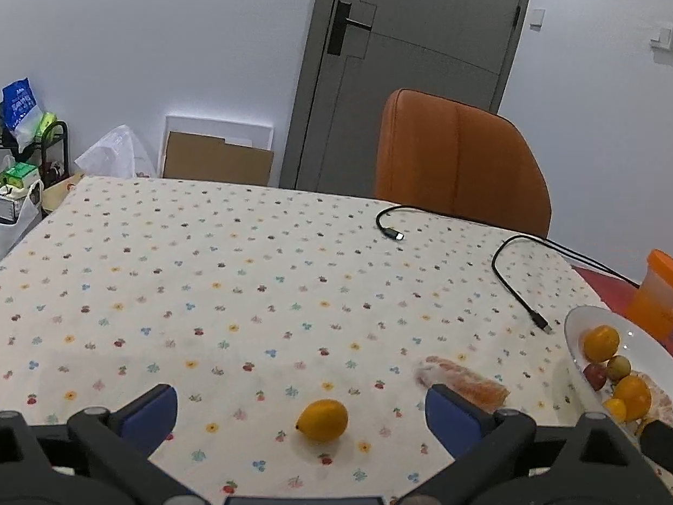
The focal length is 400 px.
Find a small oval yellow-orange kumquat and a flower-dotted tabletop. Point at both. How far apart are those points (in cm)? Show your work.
Small oval yellow-orange kumquat: at (322, 420), depth ≈ 21.5 cm
Flower-dotted tabletop: at (210, 278), depth ≈ 32.8 cm
Offset in the image plane ≈ 12.0 cm
Depth offset = 32.8 - 21.5 = 11.3 cm
Total distance = sqrt(offset in the image plane^2 + depth offset^2) = sqrt(12.0^2 + 11.3^2) = 16.5 cm
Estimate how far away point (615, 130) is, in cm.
87.7
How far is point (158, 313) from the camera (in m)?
0.28
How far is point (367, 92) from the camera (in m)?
1.50
